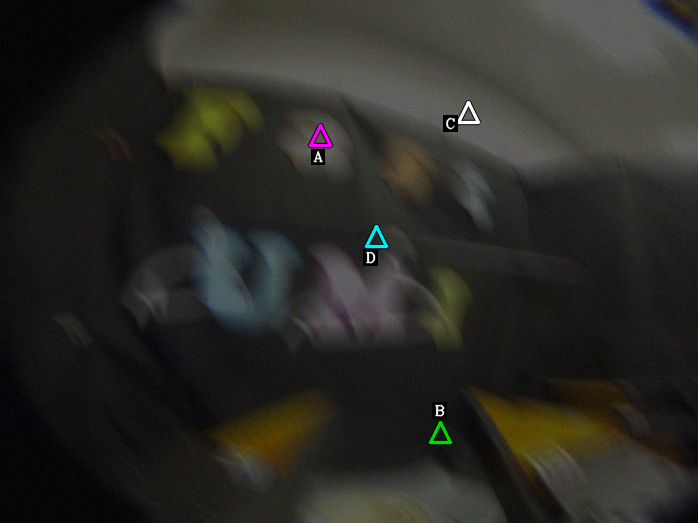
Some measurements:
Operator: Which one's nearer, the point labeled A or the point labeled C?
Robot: Looks like the point labeled A.
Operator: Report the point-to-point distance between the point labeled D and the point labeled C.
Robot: They're about 58.6 in apart.
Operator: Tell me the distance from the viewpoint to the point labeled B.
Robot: 39.6 in or so.
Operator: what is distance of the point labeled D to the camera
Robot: Close to 39.2 in.
